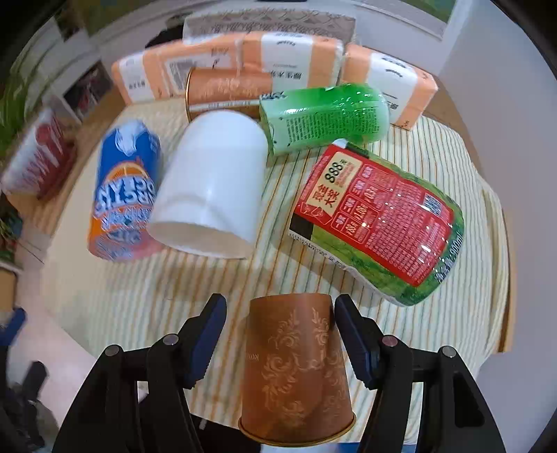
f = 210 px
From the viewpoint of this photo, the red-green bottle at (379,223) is 10.0 cm away.
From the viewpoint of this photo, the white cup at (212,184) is 11.2 cm away.
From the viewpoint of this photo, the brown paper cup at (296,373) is 9.0 cm away.
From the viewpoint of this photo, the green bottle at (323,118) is 15.5 cm away.
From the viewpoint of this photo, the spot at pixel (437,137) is 21.7 cm away.
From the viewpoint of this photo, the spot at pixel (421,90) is 15.4 cm away.
